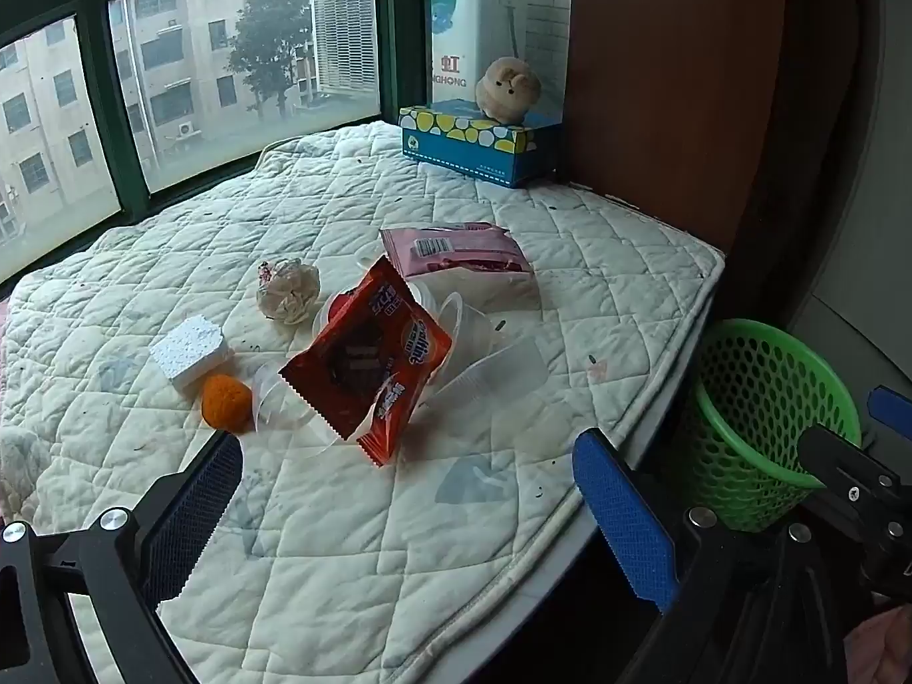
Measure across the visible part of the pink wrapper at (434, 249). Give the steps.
Real span ≈ 12.1 cm
Endpoints: (386, 252), (519, 246)
Span in pixels = √((519 − 386)² + (252 − 246)²) = 133 px
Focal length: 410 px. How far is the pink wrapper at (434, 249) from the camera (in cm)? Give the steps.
Distance = focal length × real span ÷ span in pixels = 410 × 12.1 ÷ 133 = 37.3 cm
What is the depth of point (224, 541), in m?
0.210
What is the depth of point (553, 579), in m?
0.191
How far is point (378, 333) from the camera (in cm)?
26.0
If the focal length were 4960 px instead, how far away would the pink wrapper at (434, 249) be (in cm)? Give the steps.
Distance = focal length × real span ÷ span in pixels = 4960 × 12.1 ÷ 133 = 451.2 cm
